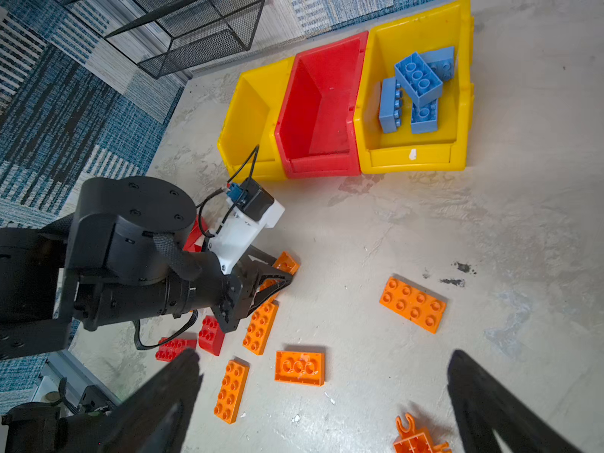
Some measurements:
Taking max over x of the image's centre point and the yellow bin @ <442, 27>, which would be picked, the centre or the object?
the object

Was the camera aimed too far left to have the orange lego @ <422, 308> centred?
yes

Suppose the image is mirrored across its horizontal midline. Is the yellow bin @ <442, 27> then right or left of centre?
right

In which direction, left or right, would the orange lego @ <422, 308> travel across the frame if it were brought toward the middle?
left

